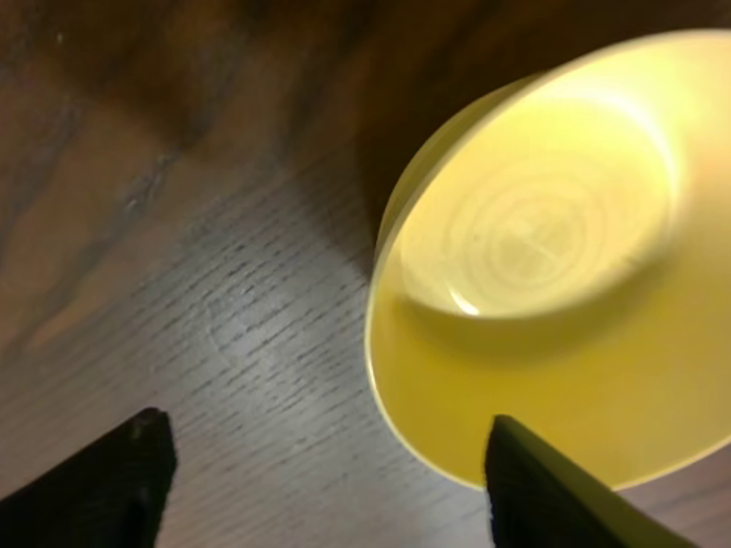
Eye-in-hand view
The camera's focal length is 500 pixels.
- Q: lateral offset of the yellow cup @ [593, 297] from the end effector's fingertips. A rough figure will do. Say it as you would aloud.
- Right by nine centimetres.
- What is the remaining forward travel for the fingers to reach the yellow cup @ [593, 297]? A rough figure will do. Say it as you would aloud.
- Seven centimetres.
